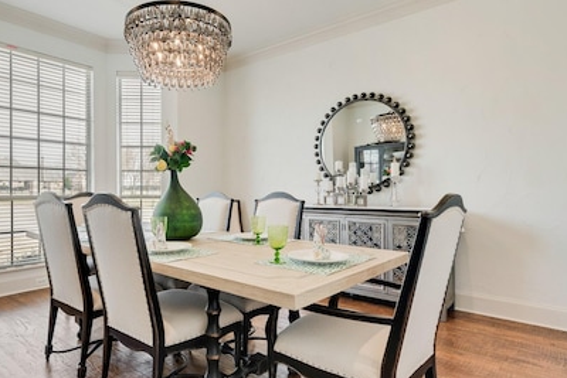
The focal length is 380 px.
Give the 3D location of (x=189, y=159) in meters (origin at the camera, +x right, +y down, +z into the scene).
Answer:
(-0.60, -0.18, 2.30)

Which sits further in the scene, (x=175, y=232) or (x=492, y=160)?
(x=492, y=160)

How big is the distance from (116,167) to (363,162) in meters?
2.81

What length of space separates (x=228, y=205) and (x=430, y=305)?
183 cm

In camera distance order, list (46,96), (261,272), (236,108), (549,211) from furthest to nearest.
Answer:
(236,108) → (46,96) → (549,211) → (261,272)

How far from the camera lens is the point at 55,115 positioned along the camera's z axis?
3884mm

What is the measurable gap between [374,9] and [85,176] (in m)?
3.52

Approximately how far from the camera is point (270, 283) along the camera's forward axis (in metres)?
1.33

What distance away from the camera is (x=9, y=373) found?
1990 mm

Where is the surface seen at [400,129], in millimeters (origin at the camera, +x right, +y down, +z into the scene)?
(1049, -554, 3720)

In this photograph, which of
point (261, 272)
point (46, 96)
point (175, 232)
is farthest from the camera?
point (46, 96)

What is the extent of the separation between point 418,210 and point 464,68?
1253 mm

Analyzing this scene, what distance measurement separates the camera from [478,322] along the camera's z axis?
10.4ft

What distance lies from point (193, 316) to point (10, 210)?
2.99m

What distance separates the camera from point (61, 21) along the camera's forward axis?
148 inches

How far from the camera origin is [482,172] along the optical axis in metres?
3.35

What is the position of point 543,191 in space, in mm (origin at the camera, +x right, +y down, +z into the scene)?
(1891, 21, 3117)

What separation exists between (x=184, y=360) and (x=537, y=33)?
3.45 metres

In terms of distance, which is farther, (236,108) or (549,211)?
(236,108)

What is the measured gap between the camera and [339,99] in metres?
4.12

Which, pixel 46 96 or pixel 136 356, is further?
pixel 46 96

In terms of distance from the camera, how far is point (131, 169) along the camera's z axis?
443cm

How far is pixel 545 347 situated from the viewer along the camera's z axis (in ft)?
8.93
